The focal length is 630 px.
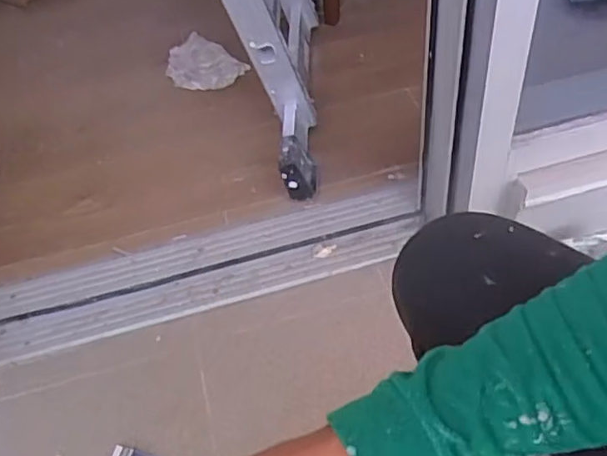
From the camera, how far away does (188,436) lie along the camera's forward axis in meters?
0.866

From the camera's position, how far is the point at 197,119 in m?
1.286

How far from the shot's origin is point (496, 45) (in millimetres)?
792

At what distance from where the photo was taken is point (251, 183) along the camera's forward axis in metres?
1.129

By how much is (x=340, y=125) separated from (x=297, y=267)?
1.161ft

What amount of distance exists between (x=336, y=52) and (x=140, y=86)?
1.456 feet

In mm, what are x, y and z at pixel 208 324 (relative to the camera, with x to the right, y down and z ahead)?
(-149, 151, 988)

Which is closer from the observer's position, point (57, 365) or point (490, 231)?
point (490, 231)

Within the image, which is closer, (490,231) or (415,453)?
(415,453)

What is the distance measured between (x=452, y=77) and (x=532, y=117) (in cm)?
15.7

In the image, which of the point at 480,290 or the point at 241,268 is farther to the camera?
the point at 241,268

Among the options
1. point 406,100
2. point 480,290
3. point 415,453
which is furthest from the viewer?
point 406,100

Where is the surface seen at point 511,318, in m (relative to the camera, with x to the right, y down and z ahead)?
(0.119, 0.052, 0.362)

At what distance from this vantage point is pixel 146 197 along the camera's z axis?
3.794 feet

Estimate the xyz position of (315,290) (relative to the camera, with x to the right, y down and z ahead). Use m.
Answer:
(0.020, 0.101, 1.024)

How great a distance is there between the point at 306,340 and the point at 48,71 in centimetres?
98.8

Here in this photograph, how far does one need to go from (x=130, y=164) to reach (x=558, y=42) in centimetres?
100.5

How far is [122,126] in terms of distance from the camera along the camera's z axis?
4.234 feet

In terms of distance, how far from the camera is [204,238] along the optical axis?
104.5 cm

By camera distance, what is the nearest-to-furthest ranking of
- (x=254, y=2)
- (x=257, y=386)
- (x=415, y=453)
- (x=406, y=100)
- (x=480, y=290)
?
(x=415, y=453)
(x=480, y=290)
(x=257, y=386)
(x=254, y=2)
(x=406, y=100)

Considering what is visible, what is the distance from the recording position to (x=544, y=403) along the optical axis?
328mm

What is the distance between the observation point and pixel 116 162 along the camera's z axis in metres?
1.210

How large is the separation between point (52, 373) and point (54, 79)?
2.662 ft
